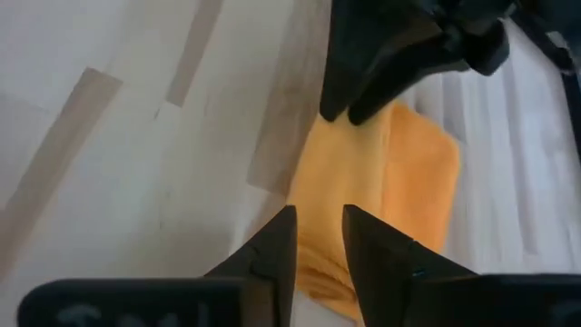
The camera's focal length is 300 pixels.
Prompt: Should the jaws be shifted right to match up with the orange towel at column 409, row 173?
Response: yep

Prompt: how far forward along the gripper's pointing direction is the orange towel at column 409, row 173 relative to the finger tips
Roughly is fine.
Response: about 5 inches

